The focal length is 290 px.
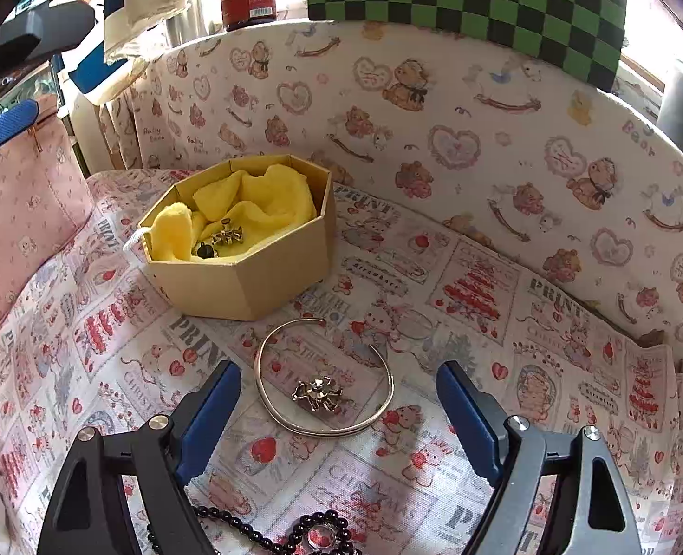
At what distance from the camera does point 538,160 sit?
0.134 meters

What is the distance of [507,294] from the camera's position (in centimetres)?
17.1

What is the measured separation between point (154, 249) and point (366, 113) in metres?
0.165

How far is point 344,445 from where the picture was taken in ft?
0.363

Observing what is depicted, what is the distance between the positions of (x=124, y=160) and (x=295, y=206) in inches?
19.49

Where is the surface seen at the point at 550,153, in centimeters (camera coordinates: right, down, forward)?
(12.6, -7.6, 12.5)

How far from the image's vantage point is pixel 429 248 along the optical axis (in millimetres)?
196

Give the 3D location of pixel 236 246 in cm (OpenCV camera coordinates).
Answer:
(-6.8, -2.0, 17.7)

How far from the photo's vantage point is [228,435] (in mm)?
108

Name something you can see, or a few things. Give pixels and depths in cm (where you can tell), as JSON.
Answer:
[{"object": "open silver bangle", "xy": [385, 405]}, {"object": "small gold brooch", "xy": [316, 394], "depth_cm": 12.6}, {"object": "black bead necklace", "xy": [302, 545]}, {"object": "octagonal gold box", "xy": [247, 275], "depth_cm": 12.3}]

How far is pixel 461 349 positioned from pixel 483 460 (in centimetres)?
8.3

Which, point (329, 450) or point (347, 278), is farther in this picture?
point (347, 278)

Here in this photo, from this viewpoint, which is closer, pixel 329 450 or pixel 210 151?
pixel 329 450

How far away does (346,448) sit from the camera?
0.360ft

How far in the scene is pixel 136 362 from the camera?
0.123m

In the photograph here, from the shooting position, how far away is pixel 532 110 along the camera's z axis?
11.5cm

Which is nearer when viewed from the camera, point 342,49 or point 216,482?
point 216,482

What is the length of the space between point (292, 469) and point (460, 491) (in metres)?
0.077
